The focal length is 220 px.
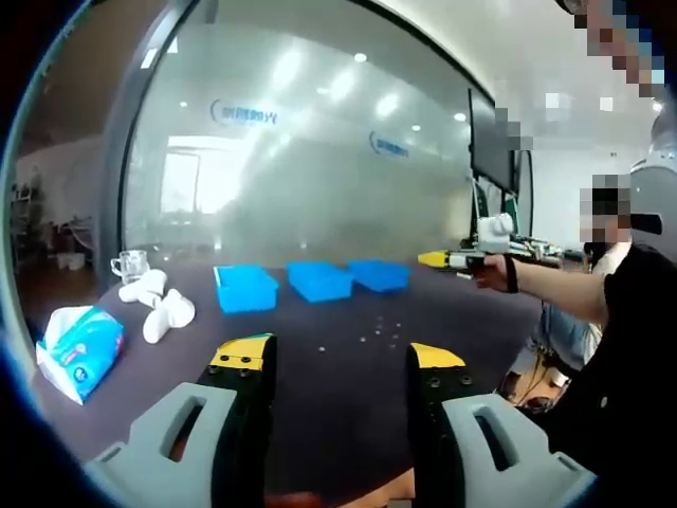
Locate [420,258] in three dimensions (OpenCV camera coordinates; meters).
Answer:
(0.146, 0.026, 0.417)

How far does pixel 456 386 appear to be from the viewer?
0.210 ft

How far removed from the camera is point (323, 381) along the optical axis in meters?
0.23

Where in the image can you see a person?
[614,349]

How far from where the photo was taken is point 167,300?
0.28 meters

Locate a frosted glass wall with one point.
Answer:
[317, 159]

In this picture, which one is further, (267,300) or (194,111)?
(194,111)

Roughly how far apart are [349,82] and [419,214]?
73.4 cm

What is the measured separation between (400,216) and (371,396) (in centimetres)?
92.1

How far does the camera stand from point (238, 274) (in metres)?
0.51

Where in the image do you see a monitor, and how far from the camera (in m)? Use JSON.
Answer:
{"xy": [492, 138], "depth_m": 0.784}

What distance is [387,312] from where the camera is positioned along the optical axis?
1.475ft

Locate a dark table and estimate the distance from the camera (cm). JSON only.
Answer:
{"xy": [317, 392], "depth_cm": 21.1}

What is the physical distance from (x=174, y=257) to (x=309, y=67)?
33.77 inches

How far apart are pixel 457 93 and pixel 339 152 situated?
3.923 feet

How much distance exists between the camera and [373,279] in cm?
58.3

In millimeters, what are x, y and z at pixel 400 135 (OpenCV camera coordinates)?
(268, -526, 975)

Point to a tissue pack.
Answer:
(79, 349)

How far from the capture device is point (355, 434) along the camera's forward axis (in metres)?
0.15

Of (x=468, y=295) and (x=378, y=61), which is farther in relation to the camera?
(x=378, y=61)

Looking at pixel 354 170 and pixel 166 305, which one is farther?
pixel 354 170

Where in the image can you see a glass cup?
[130,265]

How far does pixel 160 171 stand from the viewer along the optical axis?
49.9 cm
